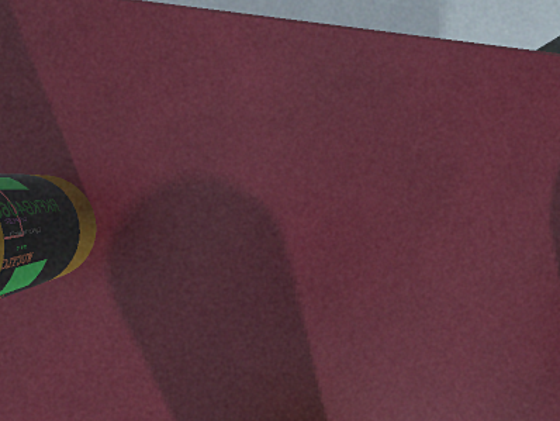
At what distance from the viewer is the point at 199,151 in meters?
0.21

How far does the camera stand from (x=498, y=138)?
0.20m

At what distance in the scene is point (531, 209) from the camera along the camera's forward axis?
0.20 meters

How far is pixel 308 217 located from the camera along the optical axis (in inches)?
8.39

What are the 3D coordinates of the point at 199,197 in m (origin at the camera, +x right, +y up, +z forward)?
(-0.035, 0.006, 0.216)

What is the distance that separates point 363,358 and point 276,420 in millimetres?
48

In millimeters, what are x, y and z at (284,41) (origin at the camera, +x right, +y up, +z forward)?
(3, 73, 209)

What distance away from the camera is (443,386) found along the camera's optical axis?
0.21 meters

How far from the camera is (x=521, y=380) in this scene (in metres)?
0.21

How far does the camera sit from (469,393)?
21.2 cm

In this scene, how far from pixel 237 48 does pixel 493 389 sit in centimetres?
18.7

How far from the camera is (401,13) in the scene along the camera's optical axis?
0.94 metres

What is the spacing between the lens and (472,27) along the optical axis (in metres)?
0.93

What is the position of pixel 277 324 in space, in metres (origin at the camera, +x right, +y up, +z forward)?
(0.000, -0.050, 0.217)
